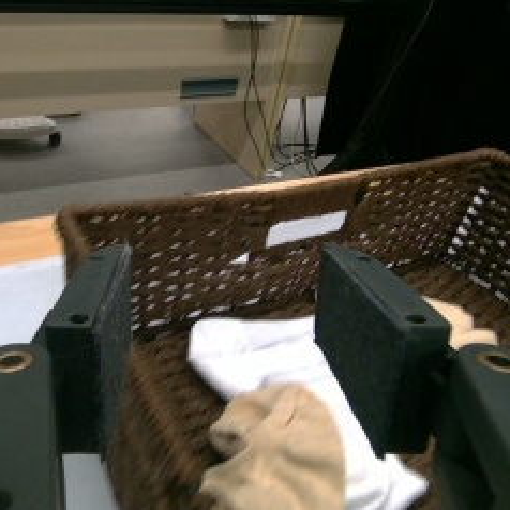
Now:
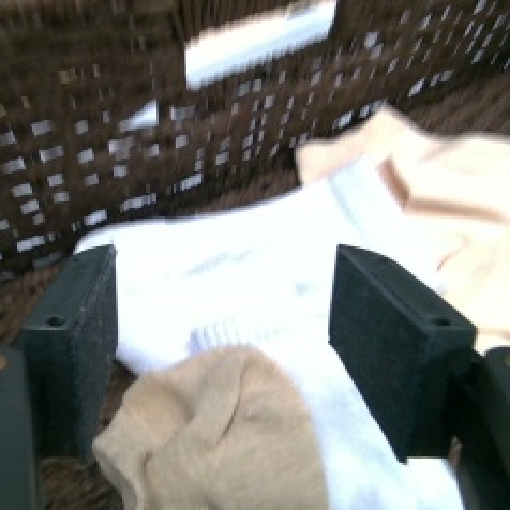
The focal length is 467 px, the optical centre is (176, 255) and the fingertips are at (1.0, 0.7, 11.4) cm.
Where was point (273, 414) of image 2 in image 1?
[314, 415]
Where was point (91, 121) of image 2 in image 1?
[216, 257]
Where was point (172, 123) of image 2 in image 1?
[255, 264]
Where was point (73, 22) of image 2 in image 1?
[225, 210]
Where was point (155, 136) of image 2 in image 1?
[245, 269]
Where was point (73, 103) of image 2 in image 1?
[210, 247]
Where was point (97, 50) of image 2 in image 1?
[229, 224]
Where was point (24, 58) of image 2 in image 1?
[198, 223]
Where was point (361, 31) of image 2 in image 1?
[358, 230]
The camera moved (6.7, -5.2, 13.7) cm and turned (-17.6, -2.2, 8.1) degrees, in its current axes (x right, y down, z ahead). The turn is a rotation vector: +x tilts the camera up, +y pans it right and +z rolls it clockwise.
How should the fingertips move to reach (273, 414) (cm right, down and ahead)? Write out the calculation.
Same point in image 1: (314, 415)
Lens distortion: small
With the camera's turn undone = (314, 415) rotated by (17.6, 2.2, -8.1) degrees = (337, 246)
Shift in y = 246 - 414 = -168 px
Pixels from centre = 246 - 255 = -9 px
Depth = (focal length * move down - pixels from centre * move ahead) / shift = (467 * (-5.2) - (-9) * 13.7) / (-168) = (-2428.4 - (-123.3)) / (-168) = -2305.1 / (-168) = 13.7 cm
Right of the camera = (x - centre x) * depth / focal length = (273 - 176) * 13.7 / 467 = 2.8 cm
Down from the camera = (y - centre y) * depth / focal length = (414 - 255) * 13.7 / 467 = 4.7 cm
From the fingertips = (right, down, depth) - fingertips = (2.8, 4.7, 13.7) - (1.0, 0.7, 11.4) = (1.8, 4.0, 2.3) cm
If I closed now, would that point be between the fingertips? no
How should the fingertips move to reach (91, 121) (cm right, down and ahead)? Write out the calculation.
Same point in image 1: (216, 257)
Lens distortion: small
With the camera's turn undone = (216, 257) rotated by (17.6, 2.2, -8.1) degrees = (226, 102)
Shift in x = 226 - 91 = 135 px
Pixels from centre = 226 - 176 = 50 px
Depth = (focal length * move right - pixels from centre * move ahead) / shift = (467 * 6.7 - 50 * 13.7) / 135 = (3128.9 - 685) / 135 = 2443.9 / 135 = 18.1 cm
Right of the camera = (x - centre x) * depth / focal length = (91 - 176) * 18.1 / 467 = -3.3 cm
Down from the camera = (y - centre y) * depth / focal length = (121 - 255) * 18.1 / 467 = -5.2 cm
From the fingertips = (right, down, depth) - fingertips = (-3.3, -5.2, 18.1) - (1.0, 0.7, 11.4) = (-4.3, -5.9, 6.7) cm
If I closed now, would that point be between the fingertips? no
